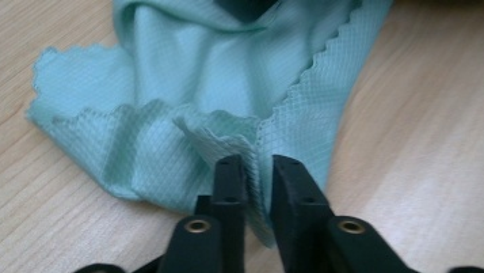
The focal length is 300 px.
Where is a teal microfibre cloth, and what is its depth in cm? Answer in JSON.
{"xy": [212, 87], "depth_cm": 16.1}
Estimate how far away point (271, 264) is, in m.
0.130
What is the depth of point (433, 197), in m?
0.142
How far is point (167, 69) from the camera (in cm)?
16.0
